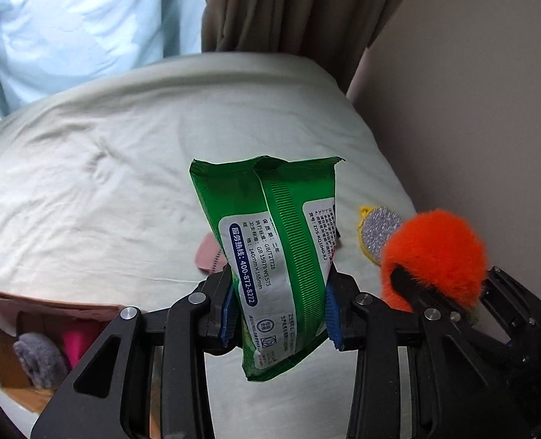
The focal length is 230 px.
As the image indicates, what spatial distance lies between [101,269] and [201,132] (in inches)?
12.12

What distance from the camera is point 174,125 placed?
41.7 centimetres

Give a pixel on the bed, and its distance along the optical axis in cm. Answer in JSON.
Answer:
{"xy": [103, 191], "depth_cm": 33.7}

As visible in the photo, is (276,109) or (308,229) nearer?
(308,229)

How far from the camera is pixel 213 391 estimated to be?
0.246 metres

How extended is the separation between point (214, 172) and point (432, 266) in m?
0.115

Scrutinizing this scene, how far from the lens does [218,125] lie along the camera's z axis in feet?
1.422

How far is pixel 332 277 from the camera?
0.097 meters

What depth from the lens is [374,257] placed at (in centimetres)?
35.2

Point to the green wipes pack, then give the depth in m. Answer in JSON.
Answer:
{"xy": [277, 252], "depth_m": 0.087}

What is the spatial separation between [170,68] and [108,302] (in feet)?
1.652

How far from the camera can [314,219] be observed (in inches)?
3.79

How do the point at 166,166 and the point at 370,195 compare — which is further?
the point at 370,195

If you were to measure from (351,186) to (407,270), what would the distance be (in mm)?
334

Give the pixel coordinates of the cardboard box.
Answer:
[4,343]

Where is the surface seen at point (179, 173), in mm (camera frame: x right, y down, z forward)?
(-157, -76, 377)

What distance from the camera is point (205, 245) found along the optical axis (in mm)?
330

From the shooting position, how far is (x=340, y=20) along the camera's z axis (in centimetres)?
51.8

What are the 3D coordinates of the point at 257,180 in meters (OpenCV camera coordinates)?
(-0.005, -0.015, 0.092)

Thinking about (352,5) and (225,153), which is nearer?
(225,153)
